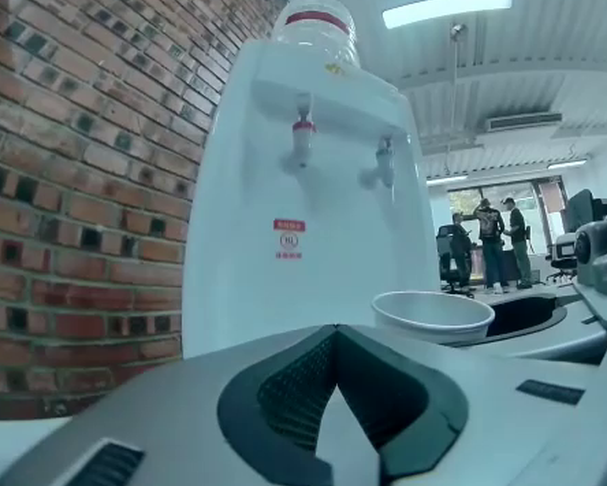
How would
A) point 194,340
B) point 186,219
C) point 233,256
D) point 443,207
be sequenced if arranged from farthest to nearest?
point 443,207 > point 186,219 > point 233,256 > point 194,340

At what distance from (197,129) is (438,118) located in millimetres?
3446

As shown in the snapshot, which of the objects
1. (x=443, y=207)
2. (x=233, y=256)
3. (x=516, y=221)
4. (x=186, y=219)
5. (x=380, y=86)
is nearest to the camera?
(x=233, y=256)

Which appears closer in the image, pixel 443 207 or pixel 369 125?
pixel 369 125

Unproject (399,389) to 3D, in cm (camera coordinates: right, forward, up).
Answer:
(3.1, 6.0, -5.2)

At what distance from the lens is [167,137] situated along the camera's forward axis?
1.610 feet

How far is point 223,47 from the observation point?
597 millimetres

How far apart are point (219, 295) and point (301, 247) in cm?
9.2

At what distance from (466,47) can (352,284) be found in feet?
9.705

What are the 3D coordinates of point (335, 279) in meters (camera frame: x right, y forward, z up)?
(0.035, 0.225, -0.041)

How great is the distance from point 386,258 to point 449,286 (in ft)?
10.988

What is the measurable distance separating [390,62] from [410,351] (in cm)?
284.5

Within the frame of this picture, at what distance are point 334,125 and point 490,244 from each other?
3.919 m

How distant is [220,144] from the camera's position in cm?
17.9

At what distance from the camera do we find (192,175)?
1.850 ft

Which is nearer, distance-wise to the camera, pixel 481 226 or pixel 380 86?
pixel 380 86

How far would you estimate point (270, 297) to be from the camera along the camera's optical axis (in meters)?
0.201

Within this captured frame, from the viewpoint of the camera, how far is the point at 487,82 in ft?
5.100

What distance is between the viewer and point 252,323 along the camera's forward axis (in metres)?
0.191

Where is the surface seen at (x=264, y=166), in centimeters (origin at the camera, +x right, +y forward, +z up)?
(-4.4, 21.6, 8.2)

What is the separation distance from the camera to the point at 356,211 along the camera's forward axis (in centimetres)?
24.6

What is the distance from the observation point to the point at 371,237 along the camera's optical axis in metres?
0.247
